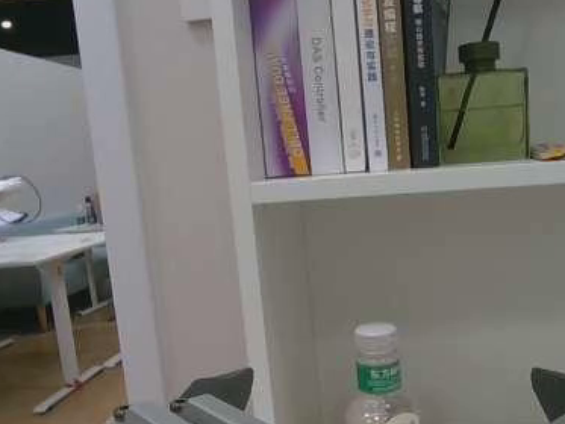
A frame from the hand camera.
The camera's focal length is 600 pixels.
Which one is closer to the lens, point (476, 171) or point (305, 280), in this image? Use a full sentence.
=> When point (476, 171) and point (305, 280) are compared by distance to the camera, the closer is point (476, 171).
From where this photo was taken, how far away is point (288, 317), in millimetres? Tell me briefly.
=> Point (288, 317) is at a depth of 620 millimetres.
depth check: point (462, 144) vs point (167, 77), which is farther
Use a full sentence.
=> Of point (462, 144) and point (167, 77), the one farther from the camera is point (167, 77).
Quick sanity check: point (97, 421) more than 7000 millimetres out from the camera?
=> no
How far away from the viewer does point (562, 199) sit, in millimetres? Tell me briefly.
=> The range from the camera to point (562, 199) is 684 millimetres.
